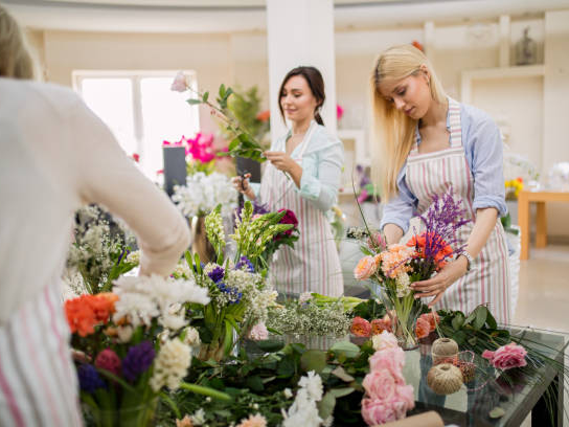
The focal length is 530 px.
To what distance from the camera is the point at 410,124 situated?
2054mm

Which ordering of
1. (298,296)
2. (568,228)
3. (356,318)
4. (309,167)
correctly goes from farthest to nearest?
(568,228) → (309,167) → (298,296) → (356,318)

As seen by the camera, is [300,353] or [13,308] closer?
[13,308]

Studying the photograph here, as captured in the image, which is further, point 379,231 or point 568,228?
point 568,228

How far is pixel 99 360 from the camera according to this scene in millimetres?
835

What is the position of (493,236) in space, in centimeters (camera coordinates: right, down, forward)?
(79, 9, 198)

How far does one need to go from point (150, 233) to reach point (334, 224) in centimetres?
288

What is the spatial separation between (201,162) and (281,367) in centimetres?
325

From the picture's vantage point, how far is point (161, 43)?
8.09 meters

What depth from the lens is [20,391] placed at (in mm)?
677

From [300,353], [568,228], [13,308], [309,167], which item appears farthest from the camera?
[568,228]

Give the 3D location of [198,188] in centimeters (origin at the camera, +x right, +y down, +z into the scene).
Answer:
(-40, -11, 248)

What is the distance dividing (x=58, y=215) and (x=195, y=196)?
5.77 ft

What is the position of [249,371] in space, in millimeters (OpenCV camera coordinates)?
(-78, 352, 1184)

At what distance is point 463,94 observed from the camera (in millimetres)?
7295

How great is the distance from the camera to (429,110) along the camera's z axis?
2.02 m

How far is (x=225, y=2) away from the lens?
21.3 ft

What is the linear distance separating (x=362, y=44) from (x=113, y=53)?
3711 mm

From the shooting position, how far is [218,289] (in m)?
1.34

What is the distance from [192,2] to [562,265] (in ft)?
17.6

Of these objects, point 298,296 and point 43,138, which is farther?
point 298,296

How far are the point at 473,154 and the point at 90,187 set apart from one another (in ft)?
4.93

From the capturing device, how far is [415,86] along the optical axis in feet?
6.21
